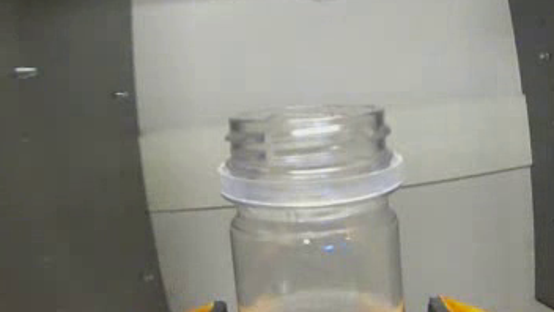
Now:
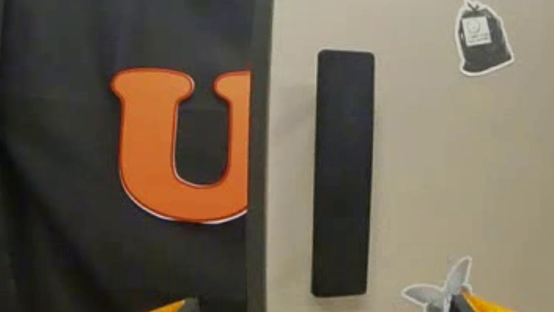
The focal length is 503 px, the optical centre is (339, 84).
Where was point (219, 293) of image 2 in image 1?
out of view
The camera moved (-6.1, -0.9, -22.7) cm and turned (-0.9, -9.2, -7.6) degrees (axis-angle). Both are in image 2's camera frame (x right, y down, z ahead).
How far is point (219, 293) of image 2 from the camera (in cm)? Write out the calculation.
Match in image 1: out of view, so can't triangulate
Estimated depth: about 77.8 cm
